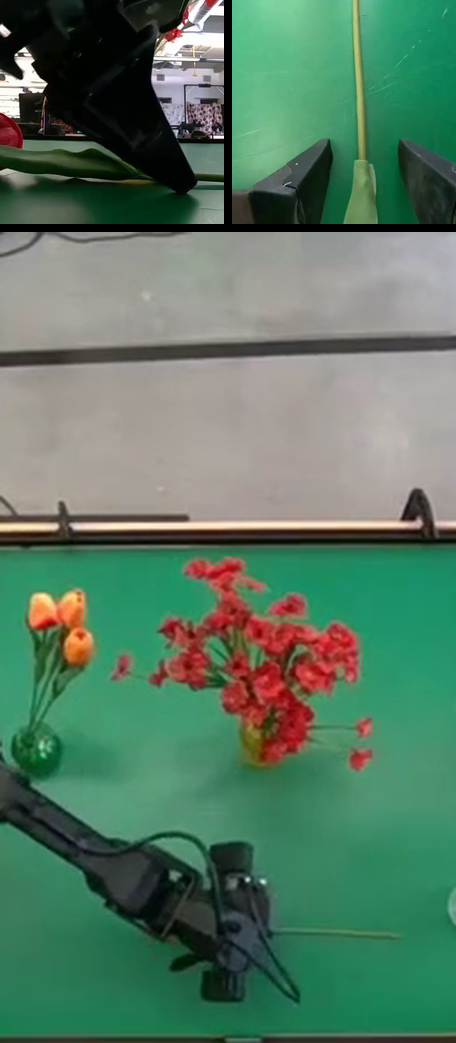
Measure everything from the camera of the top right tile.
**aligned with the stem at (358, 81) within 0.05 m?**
yes

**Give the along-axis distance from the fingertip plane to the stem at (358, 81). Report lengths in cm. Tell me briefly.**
The axial distance from the jaws to the stem at (358, 81) is 1.7 cm.

